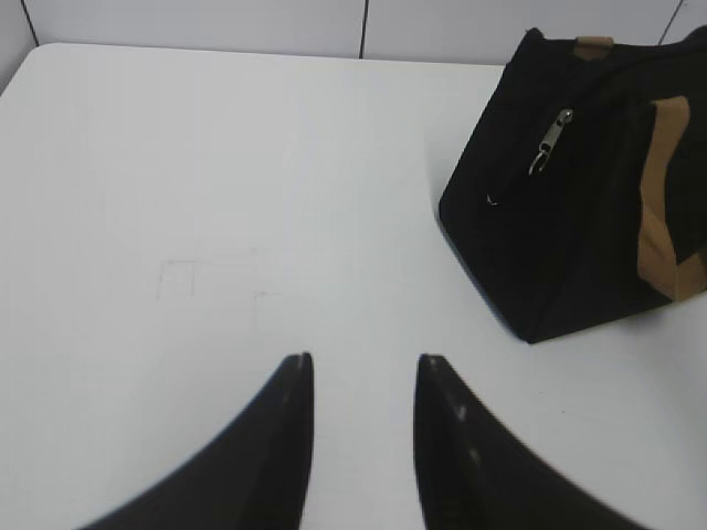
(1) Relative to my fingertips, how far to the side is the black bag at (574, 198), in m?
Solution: About 0.137 meters to the right.
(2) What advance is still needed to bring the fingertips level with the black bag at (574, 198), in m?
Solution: Approximately 0.240 meters.
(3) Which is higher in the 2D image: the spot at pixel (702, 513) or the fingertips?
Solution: The fingertips are higher in the 2D image.
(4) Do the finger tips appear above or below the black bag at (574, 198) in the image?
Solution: The finger tips appear below the black bag at (574, 198) in the image.
